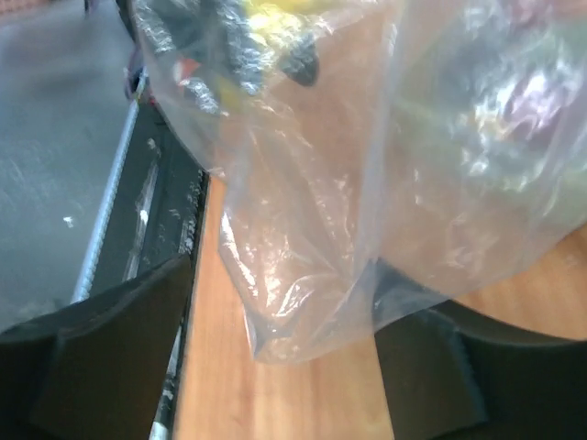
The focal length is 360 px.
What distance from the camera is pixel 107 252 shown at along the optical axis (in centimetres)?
40.9

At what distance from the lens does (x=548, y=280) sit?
308 mm

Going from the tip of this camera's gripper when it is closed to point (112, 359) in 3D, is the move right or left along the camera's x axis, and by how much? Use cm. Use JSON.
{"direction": "left", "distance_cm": 3.9}

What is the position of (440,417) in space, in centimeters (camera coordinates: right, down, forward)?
(3.4, 4.5, 8.0)

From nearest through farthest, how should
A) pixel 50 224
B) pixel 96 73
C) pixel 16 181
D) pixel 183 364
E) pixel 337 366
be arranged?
pixel 337 366 → pixel 183 364 → pixel 50 224 → pixel 16 181 → pixel 96 73

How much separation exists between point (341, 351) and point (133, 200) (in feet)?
0.997

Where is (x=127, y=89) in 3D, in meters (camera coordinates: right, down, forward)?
(-0.252, -0.197, 0.545)

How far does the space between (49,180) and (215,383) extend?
0.372 metres

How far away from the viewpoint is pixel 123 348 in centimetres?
9.5

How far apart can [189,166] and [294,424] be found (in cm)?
31.2

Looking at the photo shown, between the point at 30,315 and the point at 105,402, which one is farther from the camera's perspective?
the point at 30,315

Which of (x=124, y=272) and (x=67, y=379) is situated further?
(x=124, y=272)

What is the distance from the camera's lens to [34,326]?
0.251 ft

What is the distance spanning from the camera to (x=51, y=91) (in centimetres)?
58.9

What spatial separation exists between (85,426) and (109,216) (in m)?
0.398

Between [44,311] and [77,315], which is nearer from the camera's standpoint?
[77,315]

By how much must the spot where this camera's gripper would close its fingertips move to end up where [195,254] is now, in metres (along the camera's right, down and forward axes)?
(-0.097, 0.021, 0.241)

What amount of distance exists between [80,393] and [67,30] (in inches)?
31.94

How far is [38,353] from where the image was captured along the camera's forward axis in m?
0.063

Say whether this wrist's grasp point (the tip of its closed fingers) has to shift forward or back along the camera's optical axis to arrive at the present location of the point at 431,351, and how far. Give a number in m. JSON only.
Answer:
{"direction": "back", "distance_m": 0.064}

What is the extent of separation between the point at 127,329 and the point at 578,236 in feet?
1.238

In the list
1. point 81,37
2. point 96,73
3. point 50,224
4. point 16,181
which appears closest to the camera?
point 50,224

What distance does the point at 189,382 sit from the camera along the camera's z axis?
32.6 centimetres

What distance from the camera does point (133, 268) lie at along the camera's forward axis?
1.291ft

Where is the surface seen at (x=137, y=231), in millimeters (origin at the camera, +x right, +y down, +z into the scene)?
(-179, 16, 415)

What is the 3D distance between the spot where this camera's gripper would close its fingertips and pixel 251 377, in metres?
0.210

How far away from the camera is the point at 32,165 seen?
0.509 m
